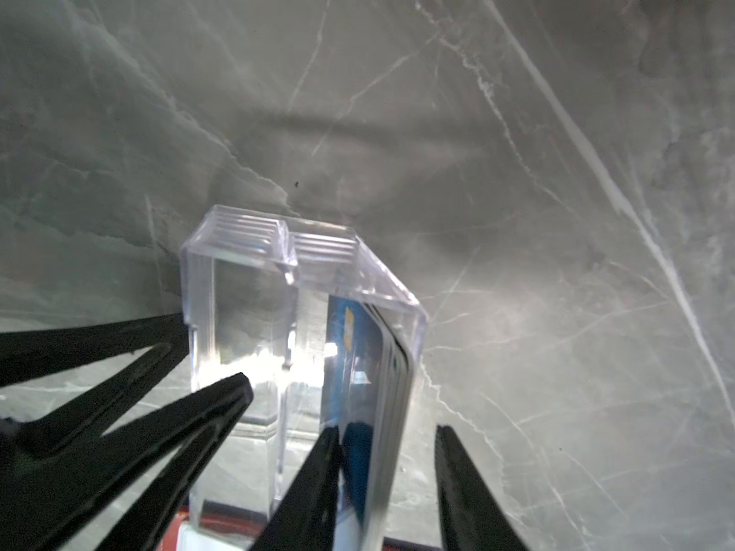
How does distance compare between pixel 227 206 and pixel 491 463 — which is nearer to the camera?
pixel 227 206

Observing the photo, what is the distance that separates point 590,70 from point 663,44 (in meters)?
0.027

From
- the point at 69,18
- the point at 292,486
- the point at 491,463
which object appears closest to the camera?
the point at 292,486

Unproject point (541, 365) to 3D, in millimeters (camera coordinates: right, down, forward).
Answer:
(83, 40, 144)

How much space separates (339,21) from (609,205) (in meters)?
0.124

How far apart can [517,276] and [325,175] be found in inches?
3.54

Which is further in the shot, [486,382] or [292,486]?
[486,382]

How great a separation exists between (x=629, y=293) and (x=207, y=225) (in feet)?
0.598

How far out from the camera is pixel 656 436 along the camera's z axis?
0.153 metres

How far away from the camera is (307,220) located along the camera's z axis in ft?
0.421

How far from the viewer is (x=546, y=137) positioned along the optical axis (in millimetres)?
115

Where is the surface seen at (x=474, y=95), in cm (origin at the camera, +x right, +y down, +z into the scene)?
(4.0, -6.3, 11.2)

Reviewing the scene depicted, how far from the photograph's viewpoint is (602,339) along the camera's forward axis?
5.45 inches

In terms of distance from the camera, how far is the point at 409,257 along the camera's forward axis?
0.131 meters

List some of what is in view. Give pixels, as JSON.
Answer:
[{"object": "clear acrylic stand", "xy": [249, 295]}]

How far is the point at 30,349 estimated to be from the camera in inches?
3.76

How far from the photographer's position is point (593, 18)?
0.103 meters

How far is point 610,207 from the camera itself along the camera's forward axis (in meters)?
0.121
